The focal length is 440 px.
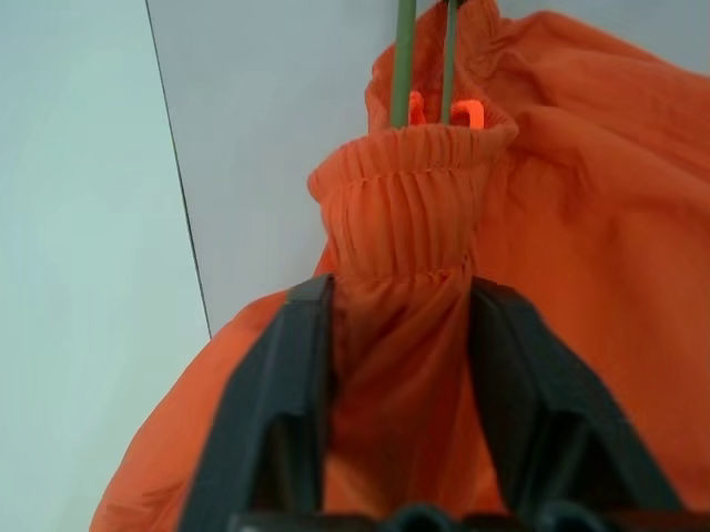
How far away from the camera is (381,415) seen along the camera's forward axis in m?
0.083

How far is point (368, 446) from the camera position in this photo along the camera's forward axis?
3.27 inches

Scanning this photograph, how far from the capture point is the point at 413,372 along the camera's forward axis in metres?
0.084

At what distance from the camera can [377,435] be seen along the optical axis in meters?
0.083

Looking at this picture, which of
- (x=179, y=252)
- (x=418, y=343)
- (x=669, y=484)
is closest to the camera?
(x=669, y=484)

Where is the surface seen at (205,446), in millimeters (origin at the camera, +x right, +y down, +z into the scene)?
(-21, 26, 62)

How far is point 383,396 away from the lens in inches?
3.28

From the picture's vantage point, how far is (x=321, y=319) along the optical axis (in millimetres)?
75

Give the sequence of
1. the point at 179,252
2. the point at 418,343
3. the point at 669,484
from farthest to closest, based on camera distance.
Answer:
1. the point at 179,252
2. the point at 418,343
3. the point at 669,484

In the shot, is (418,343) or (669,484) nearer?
(669,484)

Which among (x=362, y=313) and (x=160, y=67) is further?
(x=160, y=67)

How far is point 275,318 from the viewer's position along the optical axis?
76mm

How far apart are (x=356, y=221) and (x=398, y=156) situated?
0.014m

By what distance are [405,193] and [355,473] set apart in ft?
0.176

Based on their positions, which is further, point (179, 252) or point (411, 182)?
point (179, 252)

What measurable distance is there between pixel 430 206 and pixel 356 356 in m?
0.031

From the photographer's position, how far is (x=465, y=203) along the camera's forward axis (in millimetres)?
82

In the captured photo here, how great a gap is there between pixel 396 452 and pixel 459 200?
1.97 inches

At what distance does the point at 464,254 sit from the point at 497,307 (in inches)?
0.50

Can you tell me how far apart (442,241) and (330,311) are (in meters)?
0.025

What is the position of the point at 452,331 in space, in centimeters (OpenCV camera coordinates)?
(1.9, 1.3, 8.4)

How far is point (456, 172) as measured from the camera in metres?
0.082

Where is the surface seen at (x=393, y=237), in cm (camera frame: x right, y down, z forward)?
(0.7, -0.5, 8.0)
